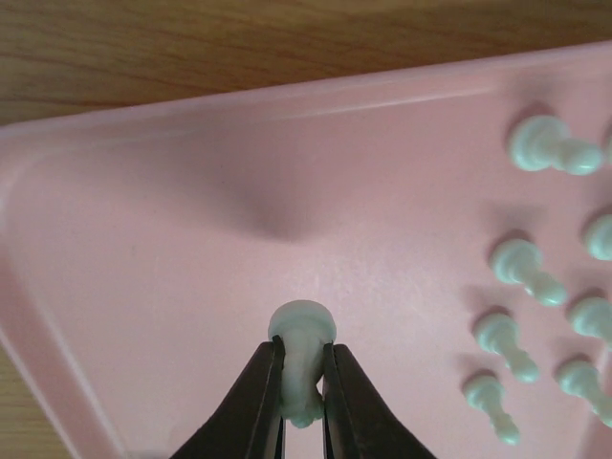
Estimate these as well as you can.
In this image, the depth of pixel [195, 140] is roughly 104 millimetres.
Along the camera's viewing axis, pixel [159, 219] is 113 millimetres out.
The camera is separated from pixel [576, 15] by 98 millimetres.
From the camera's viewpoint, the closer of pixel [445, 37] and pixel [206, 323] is pixel [445, 37].
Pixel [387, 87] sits 98 millimetres from the camera.
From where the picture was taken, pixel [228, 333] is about 134 millimetres away.
